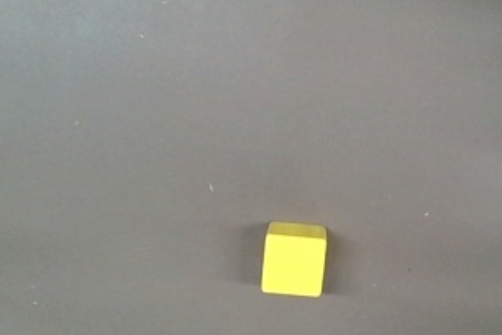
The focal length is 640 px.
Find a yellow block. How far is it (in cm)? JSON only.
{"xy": [294, 252], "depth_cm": 51.9}
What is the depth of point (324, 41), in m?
0.55
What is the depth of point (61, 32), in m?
0.55
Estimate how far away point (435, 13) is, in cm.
54.2
